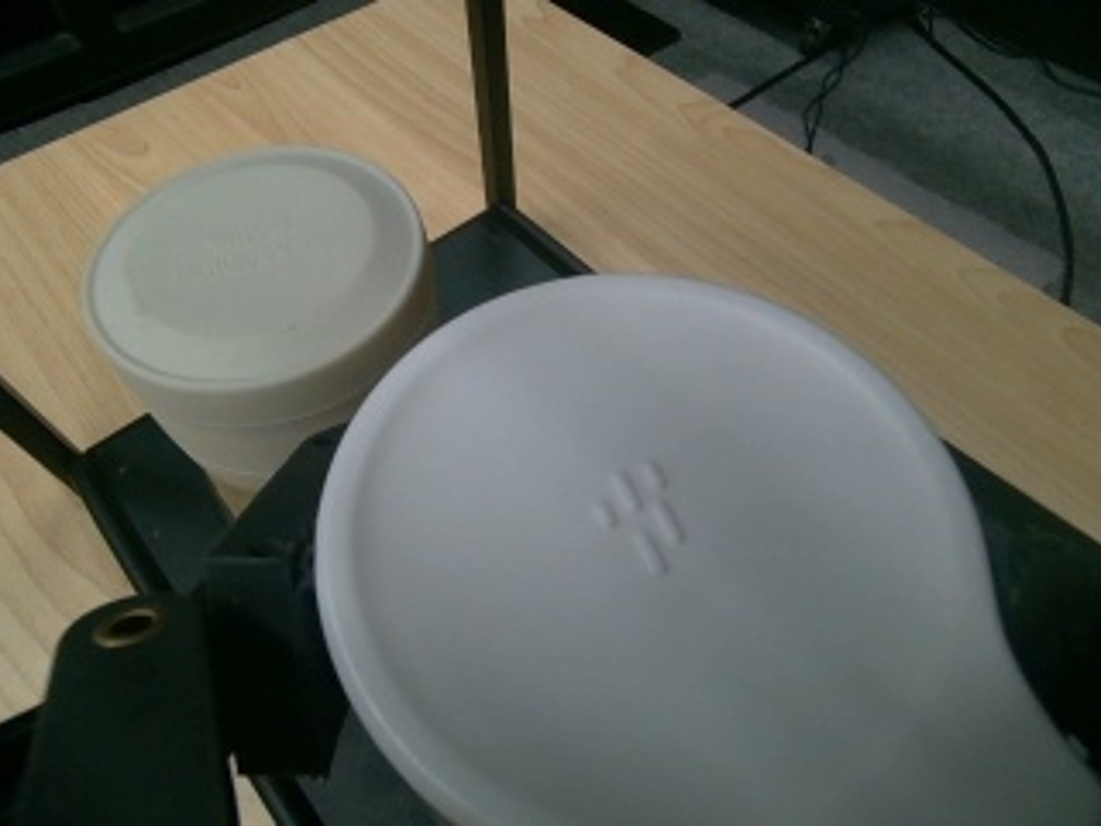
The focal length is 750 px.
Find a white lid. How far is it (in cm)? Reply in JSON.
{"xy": [651, 573], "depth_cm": 6.7}
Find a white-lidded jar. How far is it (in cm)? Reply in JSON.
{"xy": [263, 283], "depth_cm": 12.0}
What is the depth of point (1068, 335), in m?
0.308
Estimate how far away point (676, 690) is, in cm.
6.1
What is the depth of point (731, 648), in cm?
6.3
